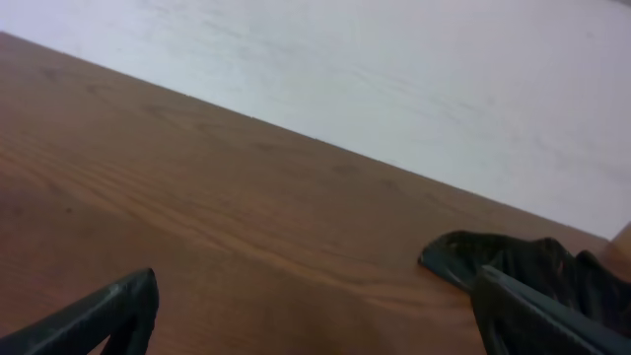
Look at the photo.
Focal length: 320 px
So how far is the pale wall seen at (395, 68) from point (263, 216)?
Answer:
The distance is about 34.0 cm.
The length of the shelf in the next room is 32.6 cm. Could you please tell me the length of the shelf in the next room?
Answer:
32.6 cm
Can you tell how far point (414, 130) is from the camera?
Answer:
I'd estimate 57.7 cm.
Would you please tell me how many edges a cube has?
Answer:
A cube has twelve edges.
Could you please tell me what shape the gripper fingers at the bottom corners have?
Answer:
Long and tapered
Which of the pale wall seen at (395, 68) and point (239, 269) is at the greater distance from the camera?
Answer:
The pale wall seen at (395, 68) is the farther one.
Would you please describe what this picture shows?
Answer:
A brown wood-grain surface meets a plain pale area behind it, with a crumpled dark cloth-like item at the right and two dark gripper fingers at the lower corners.
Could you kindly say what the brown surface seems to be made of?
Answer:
It seems to be made of wood or a wood-look material.
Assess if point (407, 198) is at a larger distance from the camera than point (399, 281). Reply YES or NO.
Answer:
YES
